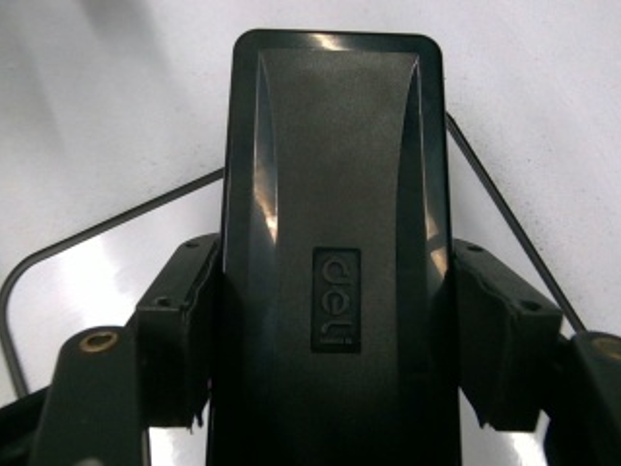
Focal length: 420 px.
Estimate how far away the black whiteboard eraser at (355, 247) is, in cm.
7.8
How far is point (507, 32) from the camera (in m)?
0.159
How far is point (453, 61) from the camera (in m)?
0.156
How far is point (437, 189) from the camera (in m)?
0.080
